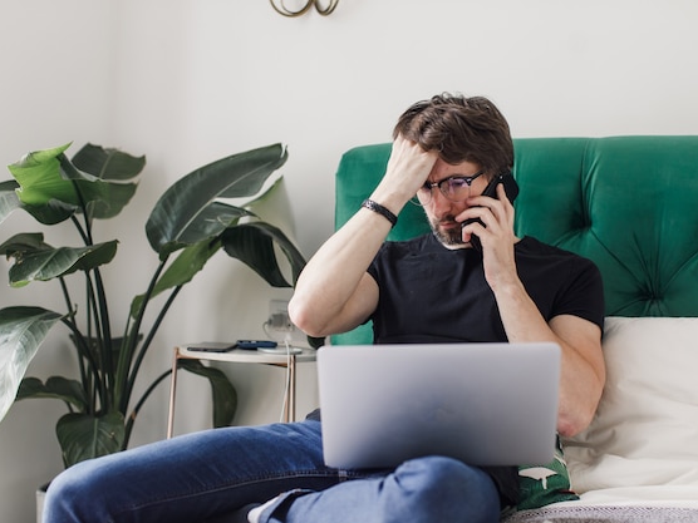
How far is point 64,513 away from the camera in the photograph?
3.99ft

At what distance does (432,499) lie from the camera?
98 centimetres

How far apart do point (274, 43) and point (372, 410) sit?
1644 millimetres

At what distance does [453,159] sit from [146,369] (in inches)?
56.3

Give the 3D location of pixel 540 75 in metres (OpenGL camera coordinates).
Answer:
(0.46, 0.45, -2.10)

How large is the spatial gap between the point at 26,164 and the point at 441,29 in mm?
1063

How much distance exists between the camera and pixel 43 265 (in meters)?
2.01

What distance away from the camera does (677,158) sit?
172cm

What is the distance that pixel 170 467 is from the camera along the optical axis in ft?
4.16

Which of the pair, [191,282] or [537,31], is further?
[191,282]

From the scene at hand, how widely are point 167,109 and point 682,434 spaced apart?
70.9 inches

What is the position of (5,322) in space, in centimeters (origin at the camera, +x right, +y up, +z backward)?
(-82, -15, -210)

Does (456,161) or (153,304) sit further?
(153,304)

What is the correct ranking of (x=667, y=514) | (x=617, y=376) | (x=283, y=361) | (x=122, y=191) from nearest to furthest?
(x=667, y=514) < (x=617, y=376) < (x=283, y=361) < (x=122, y=191)

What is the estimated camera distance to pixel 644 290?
1742 mm

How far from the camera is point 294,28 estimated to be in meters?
2.44

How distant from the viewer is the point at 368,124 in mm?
2326

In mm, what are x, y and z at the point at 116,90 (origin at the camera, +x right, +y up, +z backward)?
(-725, 531, -2735)

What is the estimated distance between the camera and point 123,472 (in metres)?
1.24

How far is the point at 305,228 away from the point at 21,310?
0.76 metres

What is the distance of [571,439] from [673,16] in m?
1.01

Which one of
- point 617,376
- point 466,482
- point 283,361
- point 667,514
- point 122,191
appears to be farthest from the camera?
point 122,191
